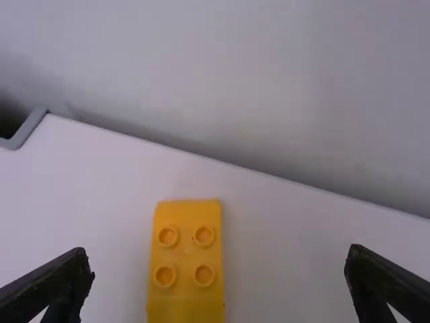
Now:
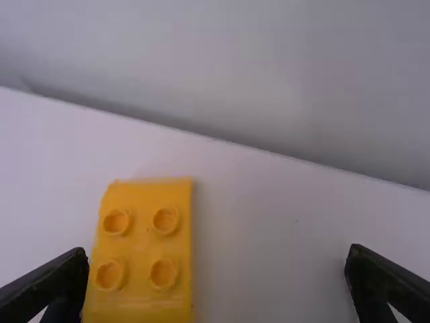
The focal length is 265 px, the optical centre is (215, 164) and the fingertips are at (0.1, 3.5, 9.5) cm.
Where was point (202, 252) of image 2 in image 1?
[228, 259]
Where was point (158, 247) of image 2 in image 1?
[199, 255]
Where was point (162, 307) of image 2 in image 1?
[204, 300]
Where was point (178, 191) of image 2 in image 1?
[212, 212]
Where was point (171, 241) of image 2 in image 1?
[208, 251]
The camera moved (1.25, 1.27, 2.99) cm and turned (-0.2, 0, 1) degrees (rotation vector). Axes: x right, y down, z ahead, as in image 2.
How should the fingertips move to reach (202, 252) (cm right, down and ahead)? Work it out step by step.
Same point in image 1: (228, 259)
Lens distortion: small
With the camera's turn undone = (228, 259) rotated by (0.2, 0, -1) degrees = (230, 258)
Disparity in x = 230 - 202 = 28 px
Pixels from centre = 230 - 215 = 15 px
Depth = (focal length × move right - pixels from centre × move ahead) / disparity = (265 × 1.25 - 15 × 2.99) / 28 = (331.25 - 44.85) / 28 = 286.4 / 28 = 10.2 cm
Right of the camera = (x - centre x) × depth / focal length = (202 - 215) × 10.2 / 265 = -0.5 cm
Down from the camera = (y - centre y) × depth / focal length = (252 - 164) × 10.2 / 265 = 3.4 cm
Offset = (right, down, depth) - fingertips = (-0.5, 3.4, 10.2) - (0.1, 3.5, 9.5) = (-0.6, -0.1, 0.7) cm
Is that point where the fingertips would close? maybe
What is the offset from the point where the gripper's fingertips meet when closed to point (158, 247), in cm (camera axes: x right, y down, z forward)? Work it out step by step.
Same point in image 1: (199, 255)
Lens distortion: small
With the camera's turn undone = (199, 255) rotated by (0.2, 0, -1) degrees = (201, 254)
Disparity in x = 201 - 158 = 43 px
Pixels from centre = 201 - 215 = -14 px
Depth = (focal length × move right - pixels from centre × move ahead) / disparity = (265 × 1.25 - (-14) × 2.99) / 43 = (331.25 - (-41.86)) / 43 = 373.11 / 43 = 8.7 cm
Right of the camera = (x - centre x) × depth / focal length = (158 - 215) × 8.7 / 265 = -1.9 cm
Down from the camera = (y - centre y) × depth / focal length = (247 - 164) × 8.7 / 265 = 2.7 cm
Offset = (right, down, depth) - fingertips = (-1.9, 2.7, 8.7) - (0.1, 3.5, 9.5) = (-2.0, -0.8, -0.8) cm
Is that point where the fingertips would close? maybe
